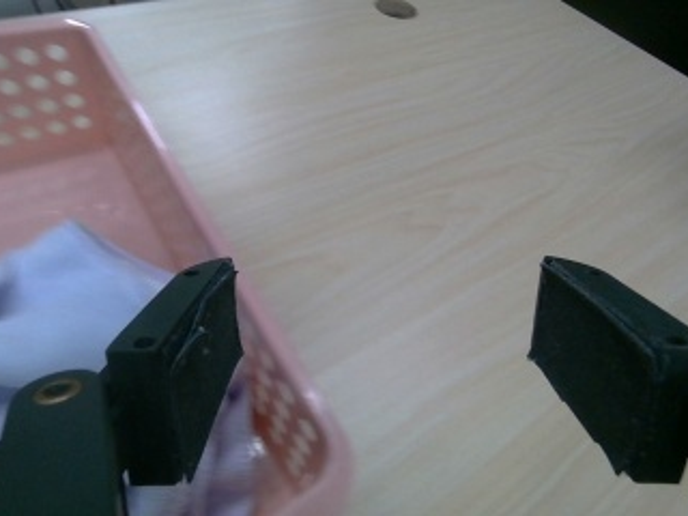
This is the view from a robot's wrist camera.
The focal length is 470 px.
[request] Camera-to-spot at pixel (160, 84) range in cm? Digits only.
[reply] 37.6
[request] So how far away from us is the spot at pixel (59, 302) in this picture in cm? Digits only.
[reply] 21.7
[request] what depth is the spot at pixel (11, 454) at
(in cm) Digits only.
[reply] 5.3
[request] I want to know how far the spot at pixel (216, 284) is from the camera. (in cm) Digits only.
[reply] 8.9
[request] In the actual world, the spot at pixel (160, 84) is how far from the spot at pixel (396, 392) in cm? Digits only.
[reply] 30.4
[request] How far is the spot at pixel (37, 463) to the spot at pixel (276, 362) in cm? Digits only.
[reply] 12.4
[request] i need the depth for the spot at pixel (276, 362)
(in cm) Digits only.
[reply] 17.4
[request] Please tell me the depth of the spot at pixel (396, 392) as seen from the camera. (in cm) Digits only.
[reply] 25.1
